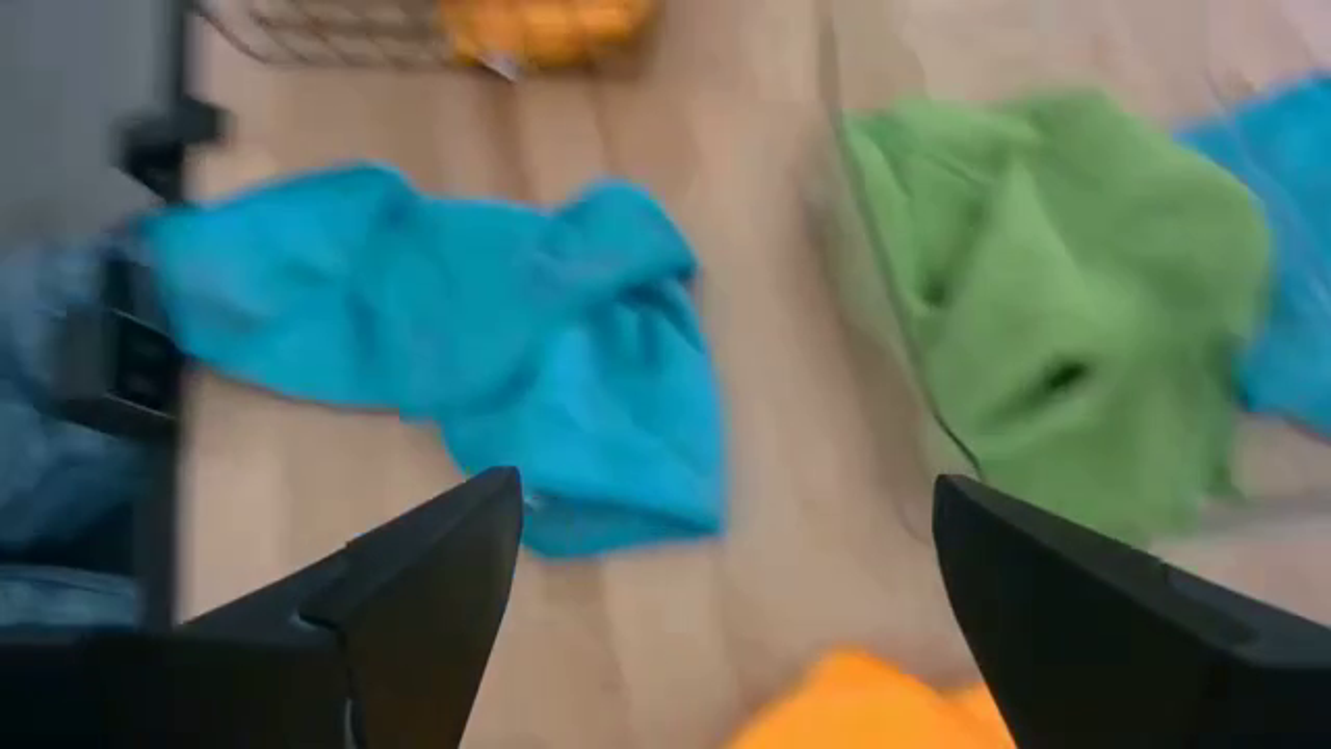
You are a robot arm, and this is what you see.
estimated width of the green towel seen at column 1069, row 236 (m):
0.14
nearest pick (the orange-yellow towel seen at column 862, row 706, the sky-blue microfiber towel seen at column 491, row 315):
orange-yellow towel
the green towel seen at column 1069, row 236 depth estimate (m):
0.28
